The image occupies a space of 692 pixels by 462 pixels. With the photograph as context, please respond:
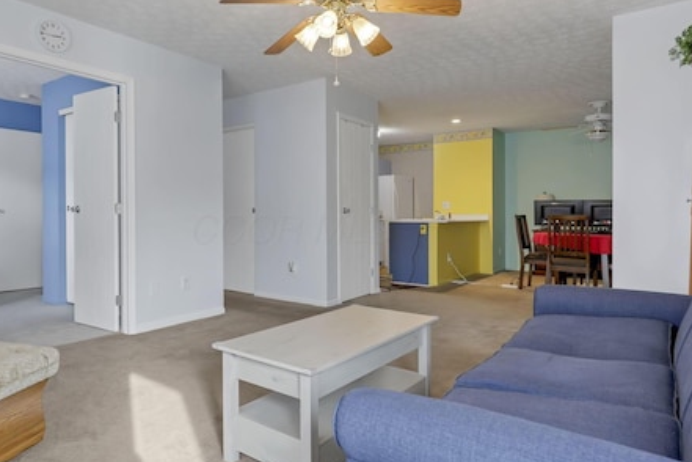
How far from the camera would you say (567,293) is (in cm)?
246

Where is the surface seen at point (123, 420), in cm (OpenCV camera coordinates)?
(-104, 89, 218)

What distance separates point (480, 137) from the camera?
8.17 meters

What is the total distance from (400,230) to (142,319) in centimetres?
382

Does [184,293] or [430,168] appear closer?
[184,293]

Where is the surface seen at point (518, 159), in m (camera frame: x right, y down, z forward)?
(2.89, -1.21, 8.66)

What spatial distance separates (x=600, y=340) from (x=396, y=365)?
50.7 inches

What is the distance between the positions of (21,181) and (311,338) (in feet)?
18.4

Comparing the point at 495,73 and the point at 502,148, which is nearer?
the point at 495,73

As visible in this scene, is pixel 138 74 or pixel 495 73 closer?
pixel 138 74

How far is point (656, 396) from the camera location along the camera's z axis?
4.79 ft

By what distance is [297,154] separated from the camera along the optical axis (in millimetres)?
5153

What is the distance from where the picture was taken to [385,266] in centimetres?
832

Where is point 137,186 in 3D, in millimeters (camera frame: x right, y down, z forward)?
(-1668, -357, 3723)

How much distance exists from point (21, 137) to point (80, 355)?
4.08 metres

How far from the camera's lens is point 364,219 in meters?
5.68

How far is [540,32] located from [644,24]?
2.11ft

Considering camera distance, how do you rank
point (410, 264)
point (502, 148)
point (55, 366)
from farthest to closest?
point (502, 148) → point (410, 264) → point (55, 366)

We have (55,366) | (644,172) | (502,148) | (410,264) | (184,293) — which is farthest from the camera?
(502,148)

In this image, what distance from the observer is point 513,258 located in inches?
344

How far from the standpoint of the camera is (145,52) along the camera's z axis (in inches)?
148

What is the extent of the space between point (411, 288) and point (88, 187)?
4011 mm

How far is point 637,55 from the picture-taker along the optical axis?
3534 mm
